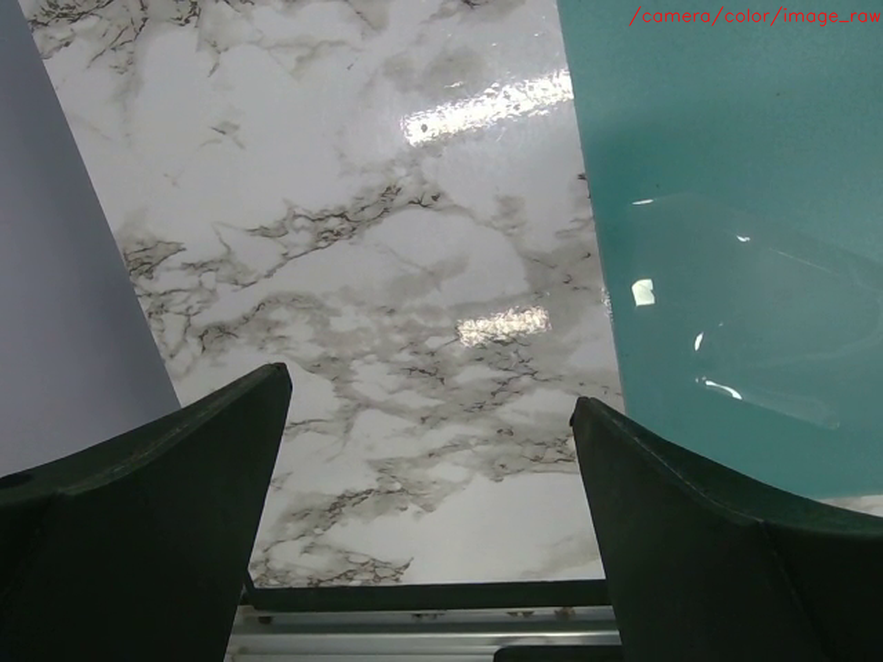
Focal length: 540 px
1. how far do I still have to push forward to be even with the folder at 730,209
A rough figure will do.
11 centimeters
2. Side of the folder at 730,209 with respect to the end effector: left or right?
right
